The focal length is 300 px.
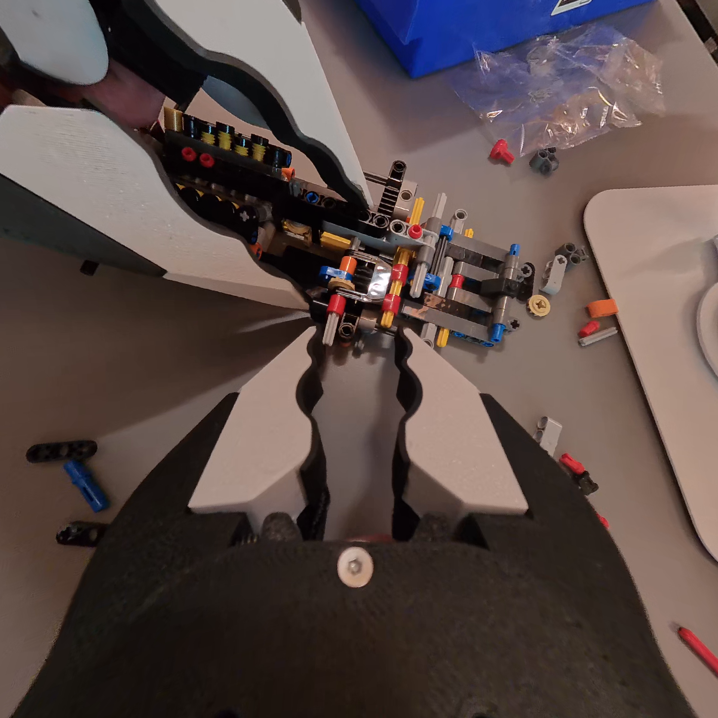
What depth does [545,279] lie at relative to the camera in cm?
17.5

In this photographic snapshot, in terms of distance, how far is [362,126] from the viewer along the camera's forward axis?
0.626 feet

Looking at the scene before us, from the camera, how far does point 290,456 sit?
7.3 cm

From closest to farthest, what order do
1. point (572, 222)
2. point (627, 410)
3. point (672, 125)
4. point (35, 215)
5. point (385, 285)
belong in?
1. point (35, 215)
2. point (385, 285)
3. point (627, 410)
4. point (572, 222)
5. point (672, 125)

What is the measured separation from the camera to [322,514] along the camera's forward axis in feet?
0.440

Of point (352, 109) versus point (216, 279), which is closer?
point (216, 279)

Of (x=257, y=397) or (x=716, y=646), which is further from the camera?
(x=716, y=646)

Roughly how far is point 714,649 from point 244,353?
0.859ft

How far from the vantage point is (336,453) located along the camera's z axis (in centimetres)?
14.2

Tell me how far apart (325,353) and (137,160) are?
0.099m

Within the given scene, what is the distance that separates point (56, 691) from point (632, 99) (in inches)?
14.38

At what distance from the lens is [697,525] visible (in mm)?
150

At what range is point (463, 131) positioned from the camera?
0.200m

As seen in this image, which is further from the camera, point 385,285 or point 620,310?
point 620,310

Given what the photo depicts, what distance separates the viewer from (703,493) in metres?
0.155

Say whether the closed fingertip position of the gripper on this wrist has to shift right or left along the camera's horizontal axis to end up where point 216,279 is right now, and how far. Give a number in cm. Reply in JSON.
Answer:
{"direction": "left", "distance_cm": 4.9}

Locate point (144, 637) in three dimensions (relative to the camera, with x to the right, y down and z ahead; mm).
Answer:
(-30, 39, 42)

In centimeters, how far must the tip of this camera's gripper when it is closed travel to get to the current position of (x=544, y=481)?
10.3

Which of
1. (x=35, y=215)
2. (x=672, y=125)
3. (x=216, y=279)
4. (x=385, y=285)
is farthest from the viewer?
(x=672, y=125)

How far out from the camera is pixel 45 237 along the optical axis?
74mm

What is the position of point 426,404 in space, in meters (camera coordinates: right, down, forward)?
(0.020, 0.013, 0.089)

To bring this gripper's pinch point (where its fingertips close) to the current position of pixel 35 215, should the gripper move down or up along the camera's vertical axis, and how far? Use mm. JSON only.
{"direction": "up", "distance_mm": 19}

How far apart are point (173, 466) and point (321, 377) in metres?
0.085

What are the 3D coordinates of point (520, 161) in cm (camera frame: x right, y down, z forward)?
(10.7, -13.1, 19.9)

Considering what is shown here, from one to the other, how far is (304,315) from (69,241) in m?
0.092

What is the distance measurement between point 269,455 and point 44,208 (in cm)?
7.9

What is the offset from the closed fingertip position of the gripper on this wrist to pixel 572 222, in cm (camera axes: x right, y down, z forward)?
(13.6, -7.2, 4.0)
